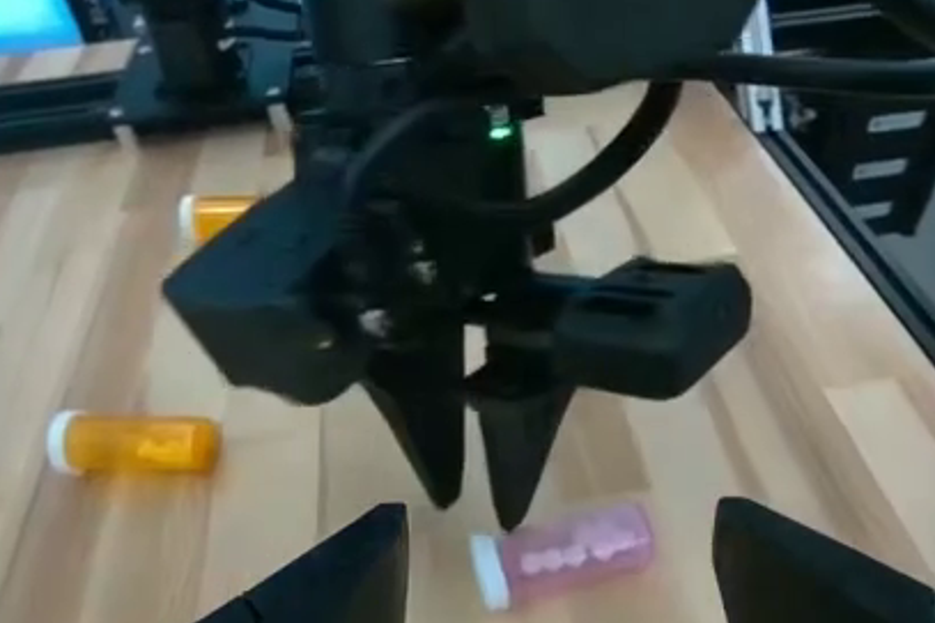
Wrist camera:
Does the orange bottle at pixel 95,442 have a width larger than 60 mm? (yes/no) no
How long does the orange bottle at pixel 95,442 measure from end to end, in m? about 0.068 m
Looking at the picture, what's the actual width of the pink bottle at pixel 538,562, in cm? about 2.5 cm
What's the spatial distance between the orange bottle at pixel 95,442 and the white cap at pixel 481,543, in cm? about 16.7 cm
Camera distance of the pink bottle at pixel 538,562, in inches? about 10.9 in
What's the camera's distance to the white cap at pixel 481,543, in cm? about 28.1 cm
